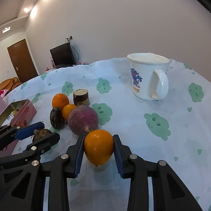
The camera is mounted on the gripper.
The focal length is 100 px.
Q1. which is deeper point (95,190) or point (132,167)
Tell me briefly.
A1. Checking point (95,190) against point (132,167), the farther from the camera turns out to be point (95,190).

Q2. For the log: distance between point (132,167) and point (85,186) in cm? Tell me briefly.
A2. The Euclidean distance from point (132,167) to point (85,186) measures 8.0 centimetres.

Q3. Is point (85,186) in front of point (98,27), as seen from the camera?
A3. yes

